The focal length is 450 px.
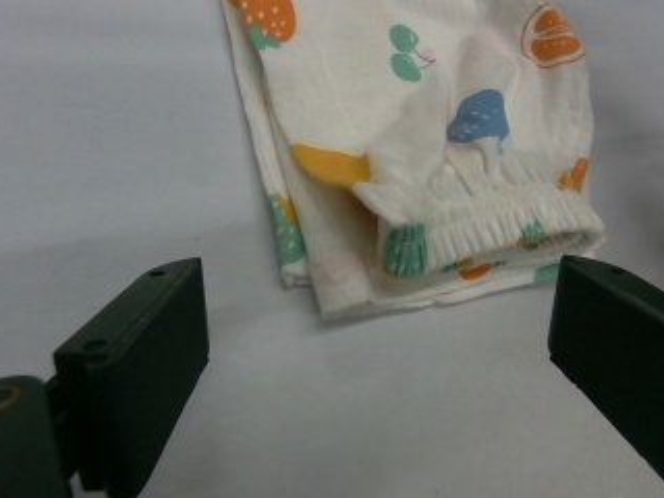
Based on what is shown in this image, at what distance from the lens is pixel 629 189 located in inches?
9.91

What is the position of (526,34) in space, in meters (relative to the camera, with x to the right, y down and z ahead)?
(0.084, -0.093, 0.192)

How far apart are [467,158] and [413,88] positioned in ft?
0.136

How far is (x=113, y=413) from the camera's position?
0.203 feet

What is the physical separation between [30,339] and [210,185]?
0.198 ft

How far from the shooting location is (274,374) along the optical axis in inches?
4.98

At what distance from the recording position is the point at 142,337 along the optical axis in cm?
6.8

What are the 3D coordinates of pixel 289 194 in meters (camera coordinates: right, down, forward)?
(-0.013, -0.017, 0.142)

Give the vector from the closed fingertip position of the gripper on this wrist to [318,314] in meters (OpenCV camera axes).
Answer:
(-0.017, 0.012, 0.025)

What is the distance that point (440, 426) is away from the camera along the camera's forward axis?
0.146m

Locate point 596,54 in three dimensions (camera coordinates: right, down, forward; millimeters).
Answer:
(172, -126, 286)

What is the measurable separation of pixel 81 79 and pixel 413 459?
148 mm

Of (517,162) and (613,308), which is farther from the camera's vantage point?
(517,162)

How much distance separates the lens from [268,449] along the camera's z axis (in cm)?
12.0

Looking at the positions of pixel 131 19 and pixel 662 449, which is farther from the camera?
pixel 131 19

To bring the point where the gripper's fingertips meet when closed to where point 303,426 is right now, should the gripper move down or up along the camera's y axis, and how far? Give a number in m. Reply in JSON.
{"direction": "down", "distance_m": 0.042}

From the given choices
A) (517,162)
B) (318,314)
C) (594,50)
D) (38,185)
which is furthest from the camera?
(594,50)

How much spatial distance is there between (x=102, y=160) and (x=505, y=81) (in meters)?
0.150

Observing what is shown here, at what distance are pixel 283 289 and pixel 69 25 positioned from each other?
98 millimetres

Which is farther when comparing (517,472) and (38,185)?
(517,472)

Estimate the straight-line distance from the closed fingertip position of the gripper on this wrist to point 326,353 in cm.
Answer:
3.6

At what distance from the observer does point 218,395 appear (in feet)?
0.388

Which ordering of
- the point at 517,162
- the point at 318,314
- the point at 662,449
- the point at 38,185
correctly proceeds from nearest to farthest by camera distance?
the point at 662,449, the point at 38,185, the point at 318,314, the point at 517,162

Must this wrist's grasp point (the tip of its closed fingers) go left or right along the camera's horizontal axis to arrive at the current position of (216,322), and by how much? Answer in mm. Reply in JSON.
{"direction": "left", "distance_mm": 44}

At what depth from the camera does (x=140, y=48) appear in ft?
0.456

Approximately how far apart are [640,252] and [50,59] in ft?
0.894

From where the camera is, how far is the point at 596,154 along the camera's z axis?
247 mm
